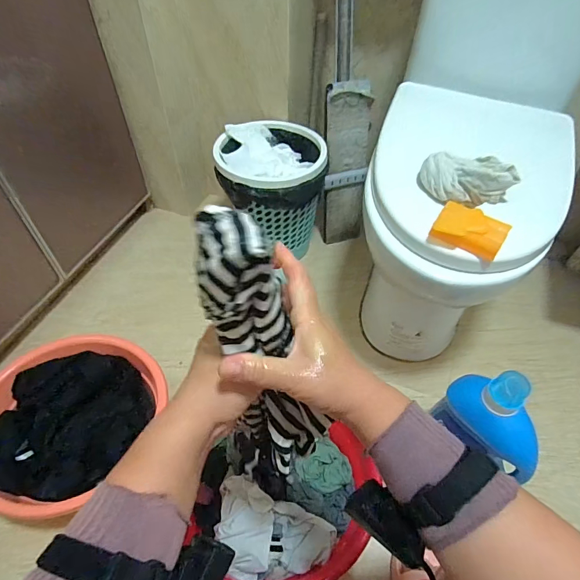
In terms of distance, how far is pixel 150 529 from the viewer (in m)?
0.249

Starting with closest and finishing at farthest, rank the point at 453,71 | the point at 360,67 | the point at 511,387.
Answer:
the point at 511,387
the point at 453,71
the point at 360,67

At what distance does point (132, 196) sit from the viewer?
1185mm

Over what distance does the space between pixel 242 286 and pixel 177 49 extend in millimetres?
967

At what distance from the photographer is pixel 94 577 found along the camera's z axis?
0.714ft

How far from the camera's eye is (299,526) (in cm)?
60.8

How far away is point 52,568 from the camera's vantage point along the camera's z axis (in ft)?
0.737

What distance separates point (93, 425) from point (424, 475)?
2.254 ft

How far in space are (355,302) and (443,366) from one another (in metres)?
0.280

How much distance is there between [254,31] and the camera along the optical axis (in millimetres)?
967

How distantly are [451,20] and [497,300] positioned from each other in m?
0.638

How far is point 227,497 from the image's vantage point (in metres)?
0.642

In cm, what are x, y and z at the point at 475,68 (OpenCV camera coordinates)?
(40.2, -46.7, 88.5)

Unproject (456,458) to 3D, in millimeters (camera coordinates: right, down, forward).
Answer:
(120, 121, 261)

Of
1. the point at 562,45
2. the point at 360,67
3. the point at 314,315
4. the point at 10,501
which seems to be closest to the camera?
the point at 314,315

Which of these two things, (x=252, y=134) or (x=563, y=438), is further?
(x=252, y=134)

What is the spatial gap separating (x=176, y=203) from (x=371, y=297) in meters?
0.679

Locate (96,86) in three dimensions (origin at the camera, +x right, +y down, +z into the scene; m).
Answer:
(-0.439, -0.456, 1.009)

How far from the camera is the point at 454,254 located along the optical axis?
58.6 cm

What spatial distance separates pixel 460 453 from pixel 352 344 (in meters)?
0.722

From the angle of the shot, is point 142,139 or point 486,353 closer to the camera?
point 486,353

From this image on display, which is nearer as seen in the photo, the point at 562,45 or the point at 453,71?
the point at 562,45

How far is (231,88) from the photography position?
1.065 meters
